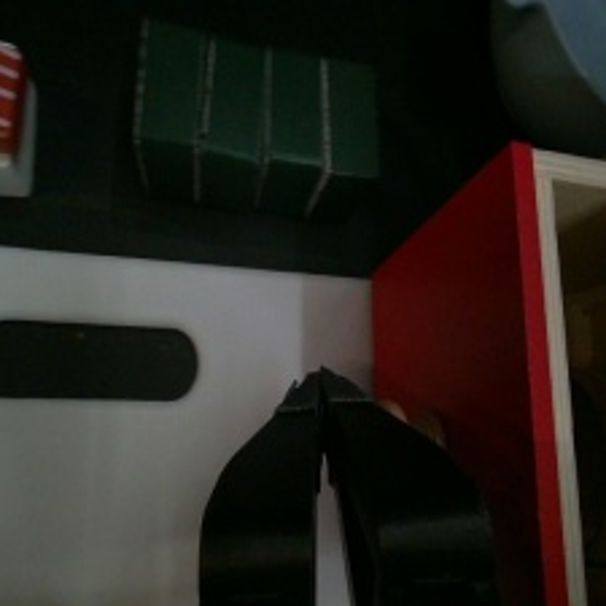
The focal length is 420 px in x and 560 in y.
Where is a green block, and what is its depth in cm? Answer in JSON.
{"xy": [173, 57], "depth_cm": 15.5}
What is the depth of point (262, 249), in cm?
19.0
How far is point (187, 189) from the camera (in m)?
0.175
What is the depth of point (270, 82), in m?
0.164
